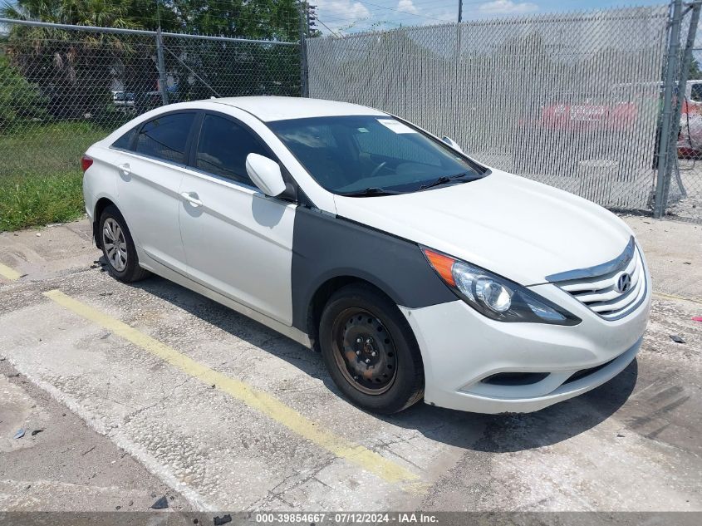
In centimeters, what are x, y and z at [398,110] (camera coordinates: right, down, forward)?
(79, -254, 1045)

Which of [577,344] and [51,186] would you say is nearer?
[577,344]

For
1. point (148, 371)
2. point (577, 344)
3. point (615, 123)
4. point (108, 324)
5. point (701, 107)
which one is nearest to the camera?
point (577, 344)

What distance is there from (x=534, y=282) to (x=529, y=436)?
2.99 ft

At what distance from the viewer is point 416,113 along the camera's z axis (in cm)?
1018

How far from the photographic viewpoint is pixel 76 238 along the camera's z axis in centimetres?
718

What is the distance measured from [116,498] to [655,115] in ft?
24.3

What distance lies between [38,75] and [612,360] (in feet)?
31.7

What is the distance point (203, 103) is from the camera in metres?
4.72

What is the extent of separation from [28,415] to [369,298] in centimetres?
208

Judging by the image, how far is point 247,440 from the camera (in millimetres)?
3303

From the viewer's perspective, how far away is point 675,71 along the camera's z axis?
7.46m

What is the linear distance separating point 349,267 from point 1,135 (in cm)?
776

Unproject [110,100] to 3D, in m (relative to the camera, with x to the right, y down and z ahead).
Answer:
(-3.87, -2.63, 10.06)

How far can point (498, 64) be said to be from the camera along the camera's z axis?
905 centimetres

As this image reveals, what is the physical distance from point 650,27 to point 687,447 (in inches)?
242

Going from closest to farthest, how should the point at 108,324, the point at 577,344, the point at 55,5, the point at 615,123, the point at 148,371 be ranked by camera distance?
the point at 577,344 < the point at 148,371 < the point at 108,324 < the point at 615,123 < the point at 55,5

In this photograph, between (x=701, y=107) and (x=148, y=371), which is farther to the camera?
(x=701, y=107)

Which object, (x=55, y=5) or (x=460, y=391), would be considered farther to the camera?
(x=55, y=5)

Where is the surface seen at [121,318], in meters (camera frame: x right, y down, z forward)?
(-1.81, 0.44, 4.91)

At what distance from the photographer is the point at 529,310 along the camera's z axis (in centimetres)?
295

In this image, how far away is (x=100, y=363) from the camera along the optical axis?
13.7 feet

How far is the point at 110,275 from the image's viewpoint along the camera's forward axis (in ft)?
19.5
